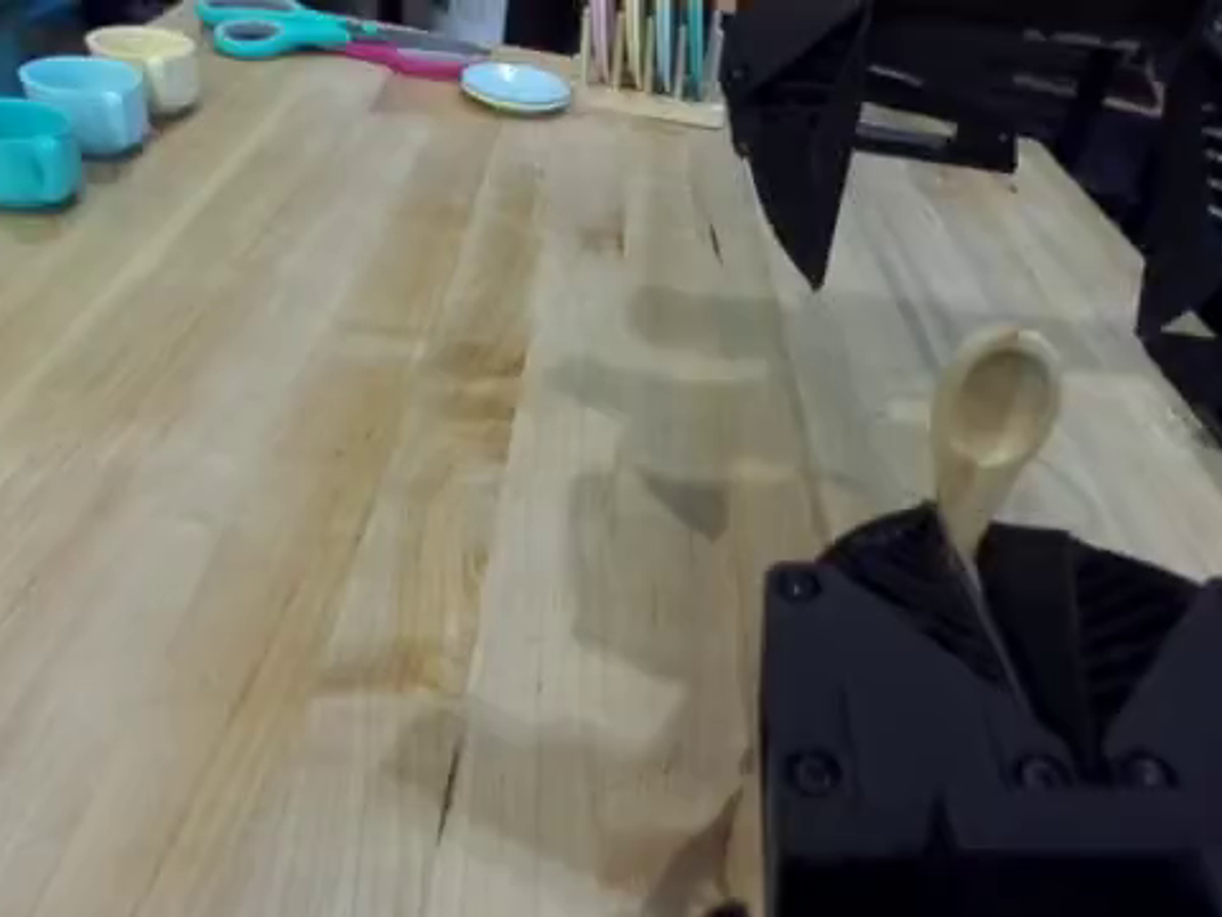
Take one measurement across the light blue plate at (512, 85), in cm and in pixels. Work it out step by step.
Physical size: about 8.0 cm
Opposite edges: (461, 77), (570, 93)
Apparent size = sqrt((570 - 461)^2 + (93 - 77)^2) = 110 px
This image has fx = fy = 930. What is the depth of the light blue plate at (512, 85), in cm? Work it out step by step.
Distance from the camera = focal length * physical size / apparent size = 930 * 8.0 / 110 = 67.6 cm
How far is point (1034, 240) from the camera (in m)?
0.705
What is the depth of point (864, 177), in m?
0.743
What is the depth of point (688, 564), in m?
0.362
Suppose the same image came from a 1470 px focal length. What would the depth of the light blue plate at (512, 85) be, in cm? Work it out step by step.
Distance from the camera = focal length * physical size / apparent size = 1470 * 8.0 / 110 = 106.9 cm
